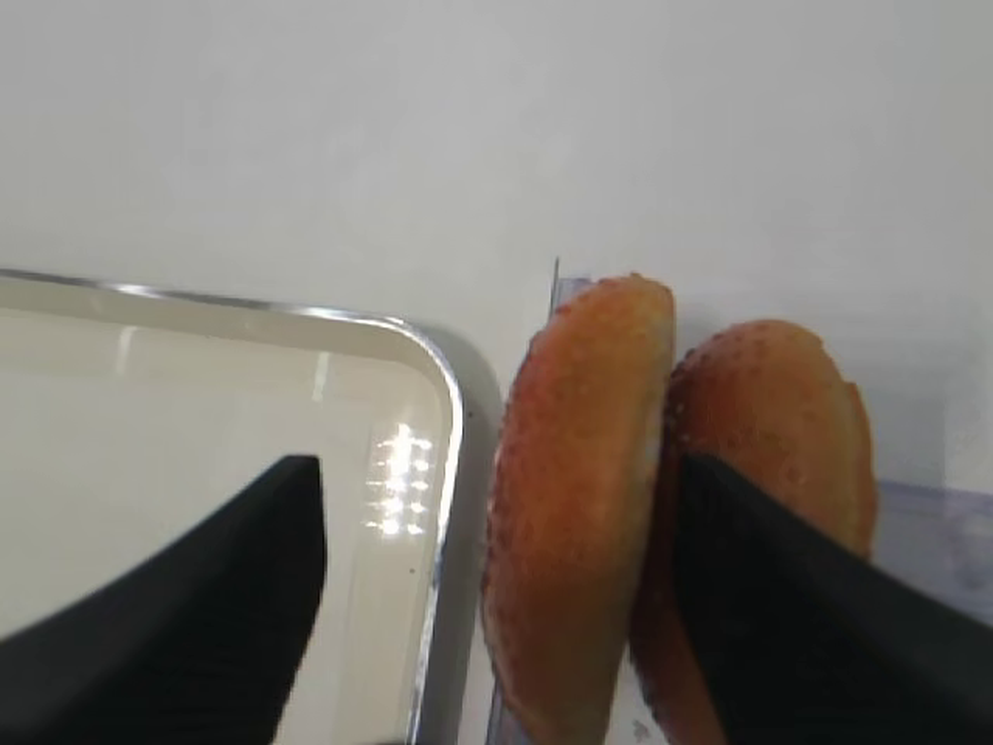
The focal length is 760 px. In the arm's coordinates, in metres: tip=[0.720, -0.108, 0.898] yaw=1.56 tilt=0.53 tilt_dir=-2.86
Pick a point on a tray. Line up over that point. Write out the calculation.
Tray: at (276, 481)
Spot straight below the gripper: (502, 501)
Offset right in the image ≈ -0.028 m
Offset up in the image ≈ 0.004 m
Image right, in the arm's axes = (cos(yaw), sin(yaw)) = (cos(1.56), sin(1.56)) = (0.011, 1.000)
Image up, in the arm's axes = (-sin(yaw), cos(yaw)) = (-1.000, 0.011)
Move = offset right × image right + offset up × image up = -0.028 × (0.011, 1.000) + 0.004 × (-1.000, 0.011) = (-0.004, -0.028) m
Goal = tip + move = (0.720, -0.108) + (-0.004, -0.028) = (0.716, -0.136) m
Distance to move = √((-0.004)² + (-0.028)²) = 0.028 m
Lined up before moving (within 0.02 m)? 0.028 ≥ 0.02, so no
